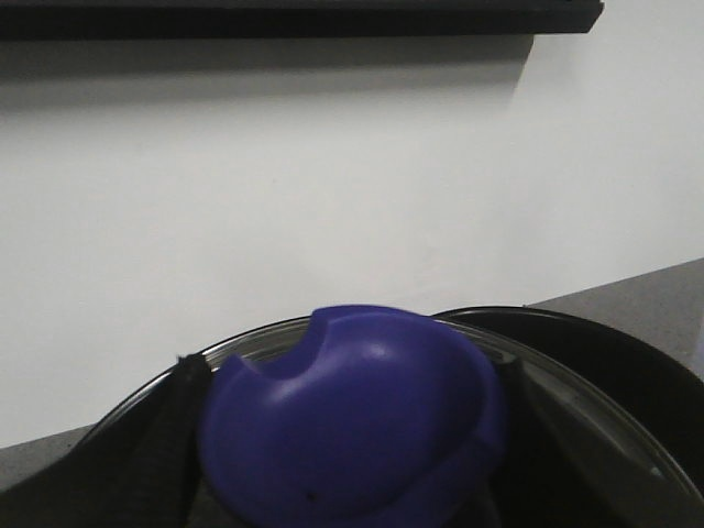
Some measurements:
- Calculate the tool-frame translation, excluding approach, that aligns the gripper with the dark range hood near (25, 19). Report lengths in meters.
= 0.174 left, then 0.081 up
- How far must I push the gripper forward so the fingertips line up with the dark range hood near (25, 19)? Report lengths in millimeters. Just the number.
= 225
